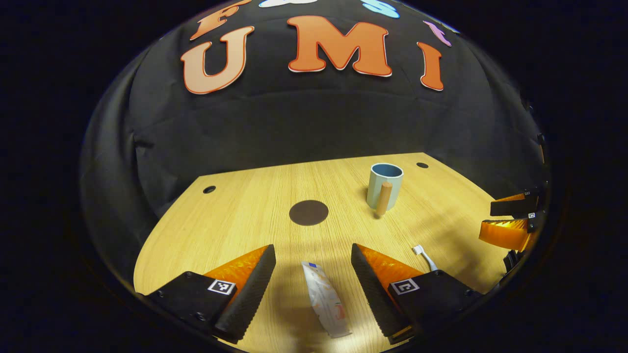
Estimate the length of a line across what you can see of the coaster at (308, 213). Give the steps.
True span: about 8.2 cm
Opposite edges: (288, 213), (328, 213)
Span in the image = 328 - 288 = 40 px
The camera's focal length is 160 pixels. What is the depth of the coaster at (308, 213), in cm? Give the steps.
Distance = focal length * true span / span in the image = 160 * 8.2 / 40 = 32.8 cm
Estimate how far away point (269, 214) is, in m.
0.316
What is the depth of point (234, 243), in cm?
24.6
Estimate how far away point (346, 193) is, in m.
0.366
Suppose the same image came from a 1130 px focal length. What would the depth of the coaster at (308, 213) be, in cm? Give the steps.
Distance = focal length * true span / span in the image = 1130 * 8.2 / 40 = 231.7 cm
